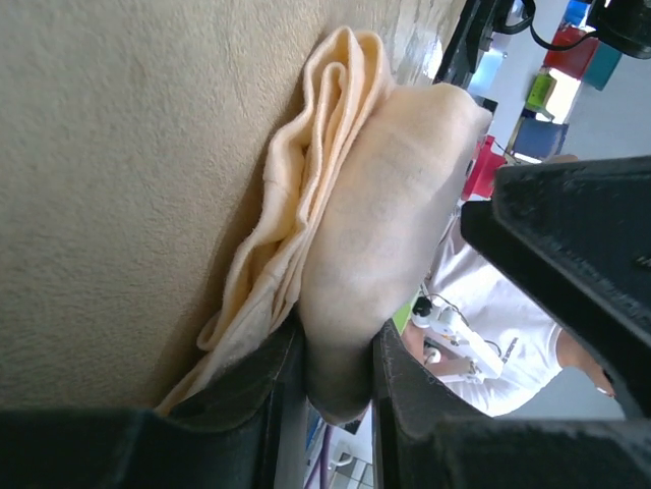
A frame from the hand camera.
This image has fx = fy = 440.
Question: Which is the far one, the spot at pixel (390, 169) or the spot at pixel (2, 283)?
Answer: The spot at pixel (390, 169).

Question: Determine whether the spot at pixel (210, 380) is positioned at a distance of less than 6 in from the camera. (Y/N)
Answer: Y.

Question: How far is the spot at pixel (228, 377) located from the spot at pixel (545, 368)? Round it.
Answer: 52 in.

Question: Tell me how much more distant the spot at pixel (565, 134) is than the spot at pixel (545, 368). Round it.
Answer: 51 in.

Question: Please determine how far apart the spot at pixel (565, 134) and the spot at pixel (7, 341) are. Round it.
Answer: 114 in.

